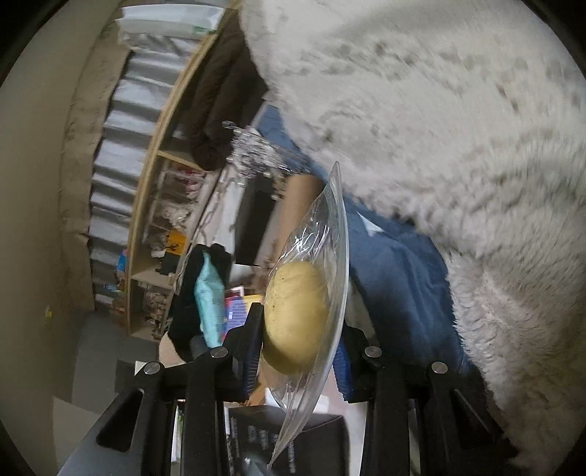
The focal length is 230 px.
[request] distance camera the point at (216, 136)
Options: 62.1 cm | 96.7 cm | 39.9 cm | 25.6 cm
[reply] 62.1 cm
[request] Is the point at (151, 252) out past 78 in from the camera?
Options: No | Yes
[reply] No
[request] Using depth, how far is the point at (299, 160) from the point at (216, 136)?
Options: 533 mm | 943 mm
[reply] 533 mm
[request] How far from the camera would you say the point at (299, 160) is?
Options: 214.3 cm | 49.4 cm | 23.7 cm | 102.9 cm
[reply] 23.7 cm
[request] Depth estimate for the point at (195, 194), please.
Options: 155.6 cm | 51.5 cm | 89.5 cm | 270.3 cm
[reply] 89.5 cm
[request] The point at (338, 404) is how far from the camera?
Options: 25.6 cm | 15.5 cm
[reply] 15.5 cm
